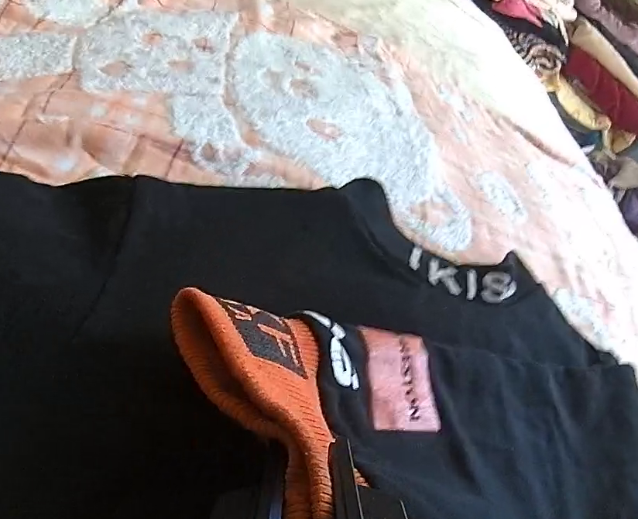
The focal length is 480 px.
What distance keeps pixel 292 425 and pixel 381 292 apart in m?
0.131

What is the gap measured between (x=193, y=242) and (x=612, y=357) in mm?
323

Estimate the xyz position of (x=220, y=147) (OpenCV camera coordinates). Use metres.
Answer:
(-0.053, -0.063, 0.255)

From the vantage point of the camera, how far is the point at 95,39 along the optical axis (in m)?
0.279

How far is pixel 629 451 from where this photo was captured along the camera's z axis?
0.854 feet

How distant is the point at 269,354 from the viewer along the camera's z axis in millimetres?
125

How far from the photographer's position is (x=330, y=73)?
1.300 ft

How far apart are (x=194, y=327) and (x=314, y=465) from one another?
0.162 feet

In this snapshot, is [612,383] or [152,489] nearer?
[152,489]

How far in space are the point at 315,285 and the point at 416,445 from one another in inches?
3.21

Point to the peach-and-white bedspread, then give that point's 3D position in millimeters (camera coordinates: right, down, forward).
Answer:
[152,72], at (-105, -124, 280)

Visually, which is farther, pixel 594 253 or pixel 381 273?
pixel 594 253

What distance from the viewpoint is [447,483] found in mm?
180

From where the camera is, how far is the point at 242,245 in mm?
200

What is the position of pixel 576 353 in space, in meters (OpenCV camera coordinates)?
(0.185, 0.061, 0.302)

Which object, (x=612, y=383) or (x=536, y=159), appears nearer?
(x=612, y=383)

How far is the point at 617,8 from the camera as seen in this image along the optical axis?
4.465 feet

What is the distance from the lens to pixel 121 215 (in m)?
0.178
